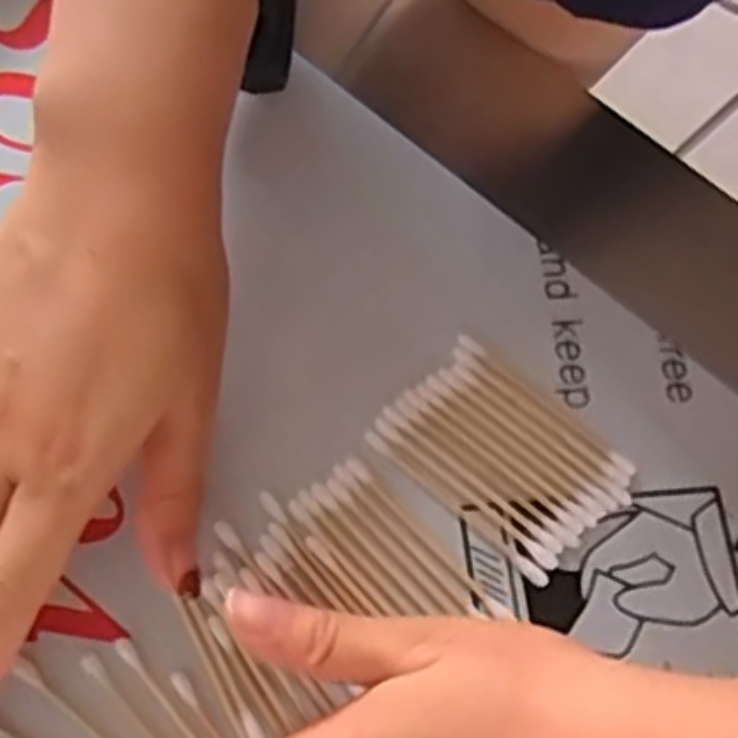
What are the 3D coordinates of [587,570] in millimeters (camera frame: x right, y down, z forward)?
(70, 64, 346)

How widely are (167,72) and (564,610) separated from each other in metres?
0.212

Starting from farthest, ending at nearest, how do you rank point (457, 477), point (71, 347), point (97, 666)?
point (457, 477) > point (97, 666) > point (71, 347)

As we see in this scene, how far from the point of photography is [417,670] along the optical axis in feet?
0.930

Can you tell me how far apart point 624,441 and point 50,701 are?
20.5 cm

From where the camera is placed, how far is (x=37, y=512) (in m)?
0.266

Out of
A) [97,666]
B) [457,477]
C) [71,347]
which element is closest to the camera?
[71,347]

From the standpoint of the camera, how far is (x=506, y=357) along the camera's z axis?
1.165 ft

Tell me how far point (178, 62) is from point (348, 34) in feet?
0.776

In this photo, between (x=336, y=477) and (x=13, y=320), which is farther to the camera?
(x=336, y=477)

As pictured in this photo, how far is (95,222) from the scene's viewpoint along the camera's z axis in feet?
0.860

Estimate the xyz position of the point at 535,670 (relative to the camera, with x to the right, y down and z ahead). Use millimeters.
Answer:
(42, 78, 281)

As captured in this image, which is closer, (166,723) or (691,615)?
(166,723)

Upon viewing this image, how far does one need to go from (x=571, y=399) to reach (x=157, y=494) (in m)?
0.150

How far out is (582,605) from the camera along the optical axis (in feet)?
1.125

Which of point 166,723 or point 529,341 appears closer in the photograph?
point 166,723

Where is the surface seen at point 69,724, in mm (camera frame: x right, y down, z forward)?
(-91, 106, 301)

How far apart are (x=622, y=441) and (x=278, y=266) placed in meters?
0.134

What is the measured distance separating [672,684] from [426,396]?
114mm

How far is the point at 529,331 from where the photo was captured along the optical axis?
361 mm

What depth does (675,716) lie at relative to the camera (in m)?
0.269

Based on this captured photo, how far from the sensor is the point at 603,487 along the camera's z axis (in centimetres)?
35.0

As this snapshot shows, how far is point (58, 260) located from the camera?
265 millimetres
